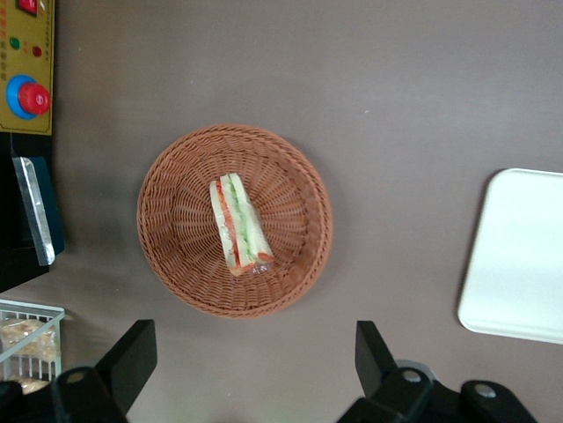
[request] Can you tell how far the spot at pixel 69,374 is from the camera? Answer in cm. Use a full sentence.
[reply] From where the picture was taken, the spot at pixel 69,374 is about 10.4 centimeters away.
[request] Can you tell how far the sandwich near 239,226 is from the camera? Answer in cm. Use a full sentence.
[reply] From where the picture was taken, the sandwich near 239,226 is about 46.0 centimeters away.
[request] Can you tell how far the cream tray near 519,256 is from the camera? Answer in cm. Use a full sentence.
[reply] From where the picture was taken, the cream tray near 519,256 is about 52.3 centimeters away.
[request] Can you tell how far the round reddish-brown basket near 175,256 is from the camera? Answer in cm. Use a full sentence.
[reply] From where the picture was taken, the round reddish-brown basket near 175,256 is about 55.4 centimeters away.
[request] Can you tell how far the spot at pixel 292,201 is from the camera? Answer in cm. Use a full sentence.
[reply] From where the picture was taken, the spot at pixel 292,201 is about 52.4 centimeters away.
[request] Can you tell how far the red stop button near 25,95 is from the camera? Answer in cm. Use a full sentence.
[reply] From where the picture was taken, the red stop button near 25,95 is about 45.1 centimeters away.
